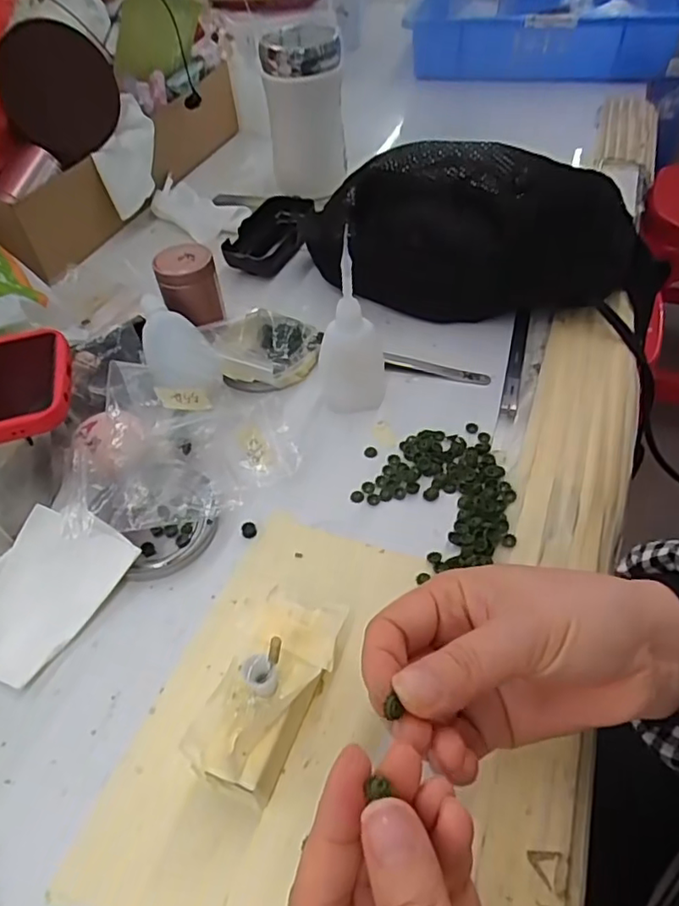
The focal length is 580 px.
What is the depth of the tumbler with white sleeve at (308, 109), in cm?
58.3
